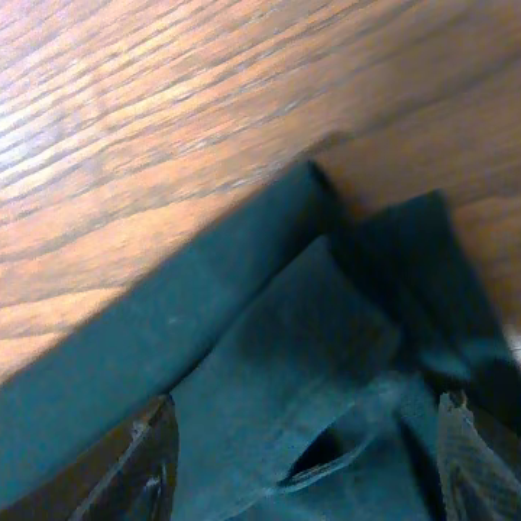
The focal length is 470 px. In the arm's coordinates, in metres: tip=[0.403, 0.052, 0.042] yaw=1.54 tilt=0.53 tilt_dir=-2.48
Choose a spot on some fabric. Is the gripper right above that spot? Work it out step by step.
Fabric: at (306, 326)
Where the gripper would land: (357, 374)
Error right in the image ≈ -0.014 m
Error up in the image ≈ 0.014 m
Image right, in the arm's axes = (cos(yaw), sin(yaw)) = (cos(1.54), sin(1.54)) = (0.031, 1.000)
Image up, in the arm's axes = (-sin(yaw), cos(yaw)) = (-1.000, 0.031)
Move = error right × image right + error up × image up = -0.014 × (0.031, 1.000) + 0.014 × (-1.000, 0.031) = (-0.014, -0.014) m
Target = tip + move = (0.403, 0.052) + (-0.014, -0.014) = (0.389, 0.038) m
Length of the move = √((-0.014)² + (-0.014)²) = 0.01980 m
Lined up (within 0.02 m)? 0.01980 < 0.02, so yes
